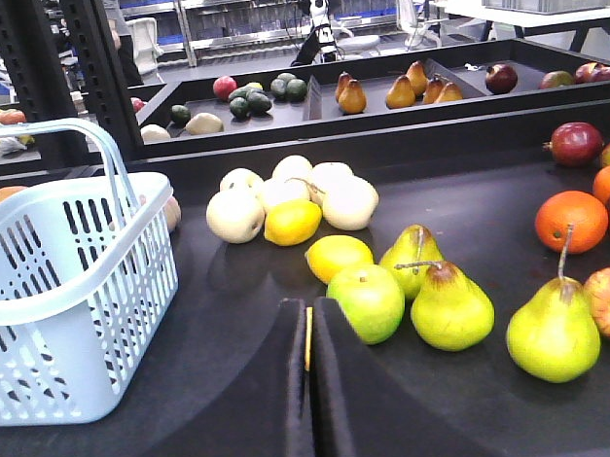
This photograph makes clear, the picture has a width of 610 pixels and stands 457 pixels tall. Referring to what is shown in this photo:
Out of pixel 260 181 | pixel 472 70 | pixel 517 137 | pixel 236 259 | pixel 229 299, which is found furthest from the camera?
pixel 472 70

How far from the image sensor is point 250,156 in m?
0.919

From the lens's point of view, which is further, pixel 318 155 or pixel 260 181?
pixel 318 155

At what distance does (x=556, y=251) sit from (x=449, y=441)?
62.2 centimetres

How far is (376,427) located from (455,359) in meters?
0.435

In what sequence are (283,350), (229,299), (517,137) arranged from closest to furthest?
1. (283,350)
2. (229,299)
3. (517,137)

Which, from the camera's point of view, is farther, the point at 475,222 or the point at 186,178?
the point at 186,178

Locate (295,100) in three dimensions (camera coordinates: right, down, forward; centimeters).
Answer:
(-3.1, -40.2, 150.1)

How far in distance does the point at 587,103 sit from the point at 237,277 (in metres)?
0.734

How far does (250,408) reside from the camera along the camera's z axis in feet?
0.236

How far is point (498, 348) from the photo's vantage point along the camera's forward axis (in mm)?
475

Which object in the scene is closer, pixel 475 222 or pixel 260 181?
pixel 475 222

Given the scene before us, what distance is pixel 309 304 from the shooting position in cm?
53.8

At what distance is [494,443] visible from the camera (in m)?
0.387

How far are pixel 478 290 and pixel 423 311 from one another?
0.192 feet

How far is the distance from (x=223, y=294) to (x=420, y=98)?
36.67 inches

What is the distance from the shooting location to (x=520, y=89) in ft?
4.222

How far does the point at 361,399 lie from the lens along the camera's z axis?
7.5 centimetres

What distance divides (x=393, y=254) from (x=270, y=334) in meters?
0.457

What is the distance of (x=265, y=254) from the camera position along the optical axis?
27.34 inches

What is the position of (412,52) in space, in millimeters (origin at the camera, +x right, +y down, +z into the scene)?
(368, -603, 1633)

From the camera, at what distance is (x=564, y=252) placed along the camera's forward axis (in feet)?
1.475

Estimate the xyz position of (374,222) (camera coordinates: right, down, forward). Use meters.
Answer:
(0.106, -0.010, 0.738)
